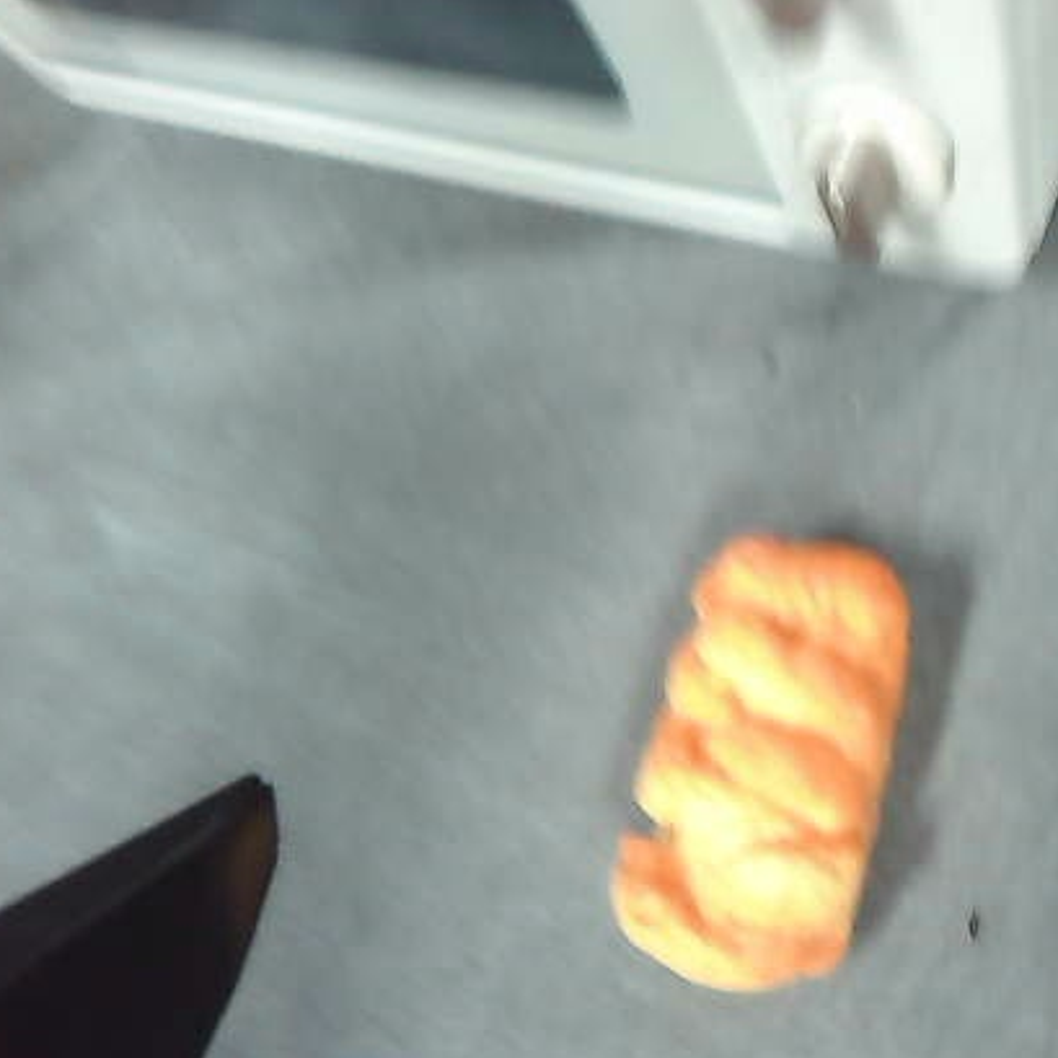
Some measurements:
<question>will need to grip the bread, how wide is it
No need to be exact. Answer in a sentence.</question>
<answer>I'd estimate 0.06 m.</answer>
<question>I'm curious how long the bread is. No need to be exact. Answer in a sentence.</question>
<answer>I make the bread about 0.11 m.</answer>
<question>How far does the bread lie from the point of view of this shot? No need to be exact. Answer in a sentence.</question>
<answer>I'd say 0.27 m.</answer>
